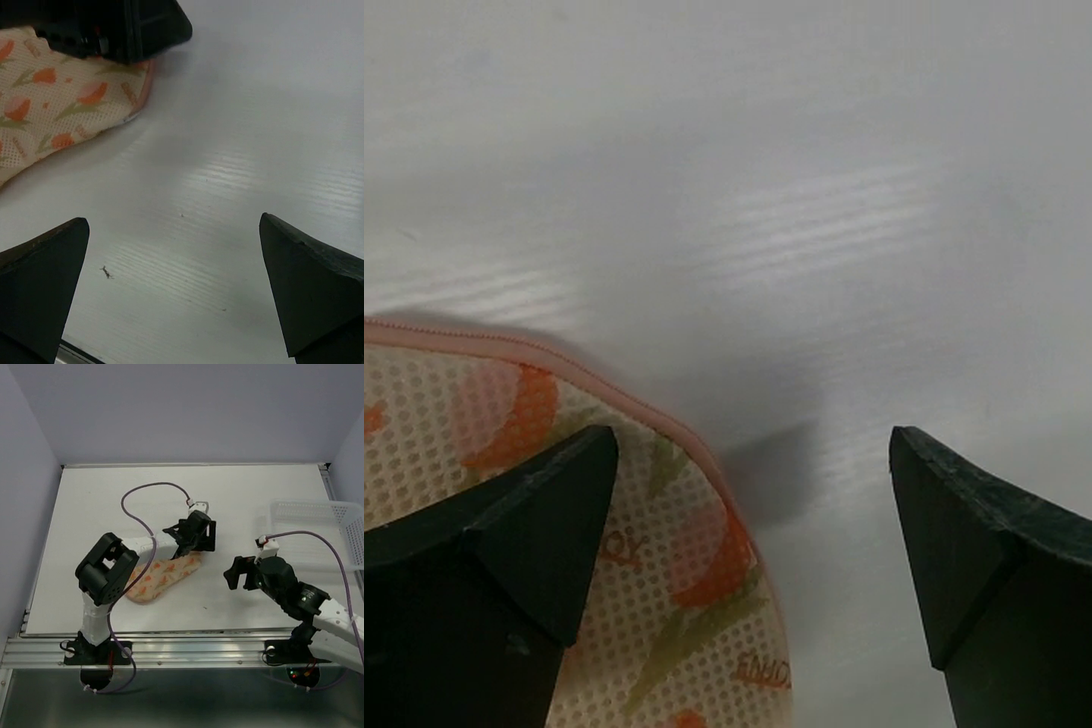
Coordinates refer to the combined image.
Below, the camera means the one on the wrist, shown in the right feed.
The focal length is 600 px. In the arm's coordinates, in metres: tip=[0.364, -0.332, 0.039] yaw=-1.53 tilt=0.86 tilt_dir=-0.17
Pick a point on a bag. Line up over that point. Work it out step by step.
Bag: at (685, 595)
Spot straight below the gripper: (735, 424)
Gap right in the picture: about -0.018 m
Gap up in the picture: about -0.040 m
Picture right, in the arm's axes = (cos(yaw), sin(yaw)) = (cos(-1.53), sin(-1.53)) = (0.041, -0.999)
Picture up, in the arm's axes = (-sin(yaw), cos(yaw)) = (0.999, 0.041)
Move = gap right * picture right + gap up * picture up = -0.018 * (0.041, -0.999) + (-0.040) * (0.999, 0.041) = (-0.041, 0.016) m
Goal = tip + move = (0.364, -0.332) + (-0.041, 0.016) = (0.323, -0.316) m
Distance to move = sqrt((-0.041)^2 + 0.016^2) = 0.044 m
Lined up before moving (within 0.02 m)? 0.044 >= 0.02, so no
